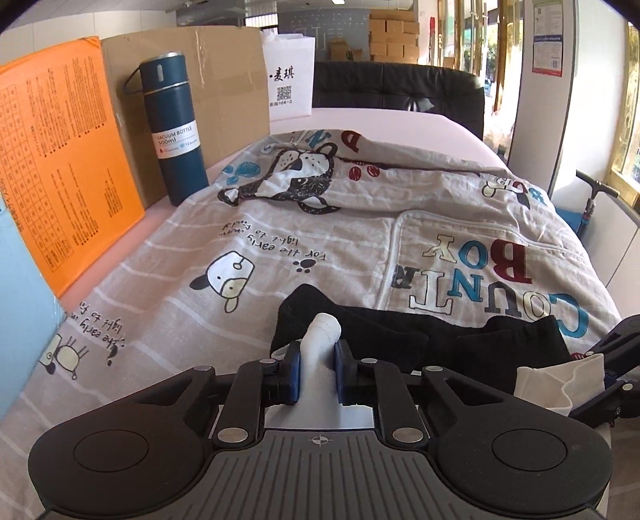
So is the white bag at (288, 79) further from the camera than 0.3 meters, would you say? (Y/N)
Y

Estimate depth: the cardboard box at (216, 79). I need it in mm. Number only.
452

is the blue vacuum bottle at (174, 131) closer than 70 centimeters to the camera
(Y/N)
Y

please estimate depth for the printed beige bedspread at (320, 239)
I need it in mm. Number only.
302

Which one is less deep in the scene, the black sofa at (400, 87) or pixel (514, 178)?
pixel (514, 178)

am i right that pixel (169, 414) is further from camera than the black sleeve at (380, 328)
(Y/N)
N

